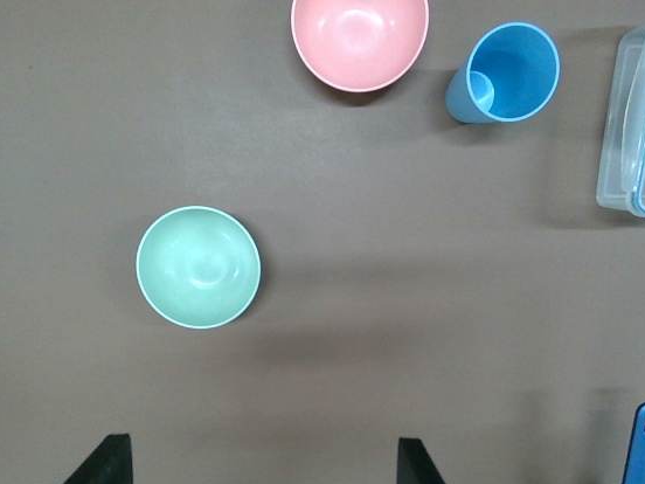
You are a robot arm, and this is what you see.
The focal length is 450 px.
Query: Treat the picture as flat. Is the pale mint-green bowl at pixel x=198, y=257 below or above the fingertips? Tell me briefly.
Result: In the picture, the pale mint-green bowl at pixel x=198, y=257 is above the fingertips.
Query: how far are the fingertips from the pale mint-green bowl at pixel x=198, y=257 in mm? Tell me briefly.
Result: About 397 mm.
